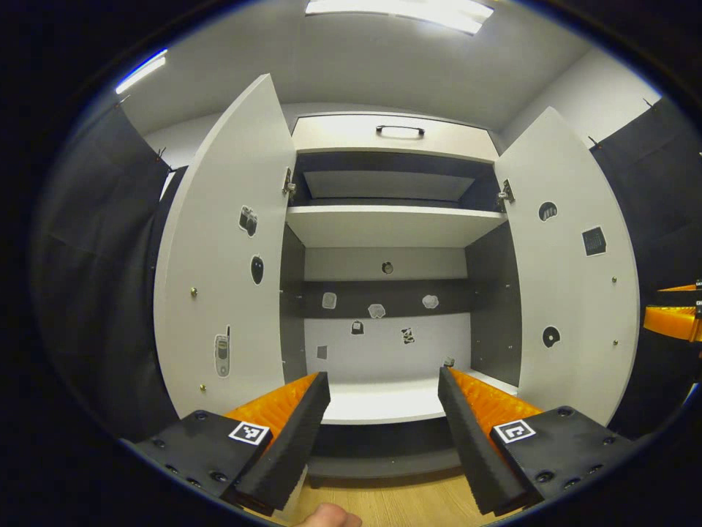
[request] Check which of pixel (313, 337) and the tall white double-door shoe cabinet located at (393, 140) is farther from the camera.
[reply] Pixel (313, 337).
[request] What distance is pixel (442, 158) from the camera at?
[reply] About 488mm.
[request] Camera-to-pixel (410, 175) range?
[reply] About 590mm.
[request] What's the camera depth reading for pixel (550, 291)?
[reply] About 295mm.
